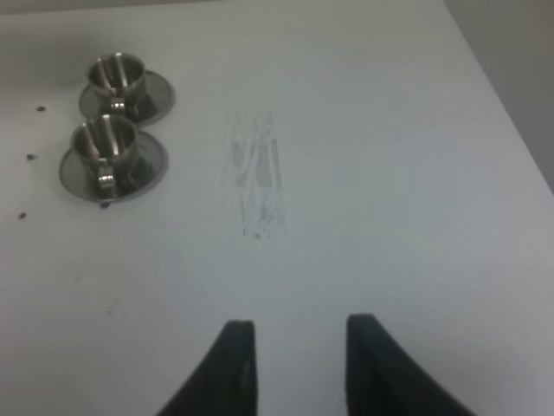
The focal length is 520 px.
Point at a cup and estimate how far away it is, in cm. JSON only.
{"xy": [118, 74], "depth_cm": 53.8}
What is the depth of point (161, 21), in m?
0.658
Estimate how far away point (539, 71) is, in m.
0.532
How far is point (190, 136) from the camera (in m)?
0.524
